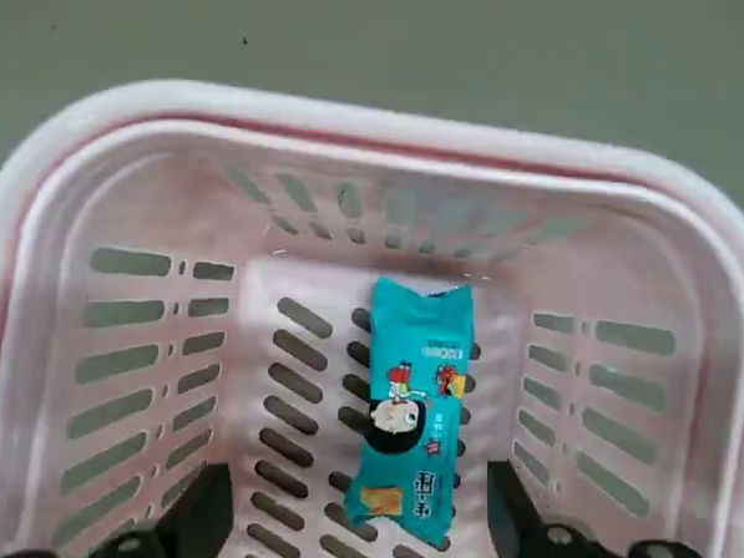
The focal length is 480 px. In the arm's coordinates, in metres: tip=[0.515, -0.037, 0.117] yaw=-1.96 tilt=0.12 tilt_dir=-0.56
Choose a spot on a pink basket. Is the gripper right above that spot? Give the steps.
Pink basket: at (704, 212)
Going straight down, the gripper lands at: (369, 414)
Error right in the image ≈ 0.084 m
Error up in the image ≈ 0.075 m
Image right, in the arm's axes = (cos(yaw), sin(yaw)) = (cos(-1.96), sin(-1.96)) = (-0.379, -0.925)
Image up, in the arm's axes = (-sin(yaw), cos(yaw)) = (0.925, -0.379)
Move = error right × image right + error up × image up = 0.084 × (-0.379, -0.925) + 0.075 × (0.925, -0.379) = (0.038, -0.106) m
New position = tip + move = (0.515, -0.037) + (0.038, -0.106) = (0.553, -0.143) m
Distance to move = √(0.038² + (-0.106)²) = 0.113 m
Lined up (within 0.02 m)? 0.113 ≥ 0.02, so no
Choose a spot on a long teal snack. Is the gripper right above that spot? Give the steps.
Long teal snack: at (415, 411)
Going straight down, the gripper lands at: (369, 414)
Error right in the image ≈ 0.022 m
Error up in the image ≈ 0.001 m
Image right, in the arm's axes = (cos(yaw), sin(yaw)) = (cos(-1.96), sin(-1.96)) = (-0.379, -0.925)
Image up, in the arm's axes = (-sin(yaw), cos(yaw)) = (0.925, -0.379)
Move = error right × image right + error up × image up = 0.022 × (-0.379, -0.925) + 0.001 × (0.925, -0.379) = (-0.007, -0.021) m
New position = tip + move = (0.515, -0.037) + (-0.007, -0.021) = (0.508, -0.058) m
Distance to move = √((-0.007)² + (-0.021)²) = 0.022 m
Lined up (within 0.02 m)? 0.022 ≥ 0.02, so no
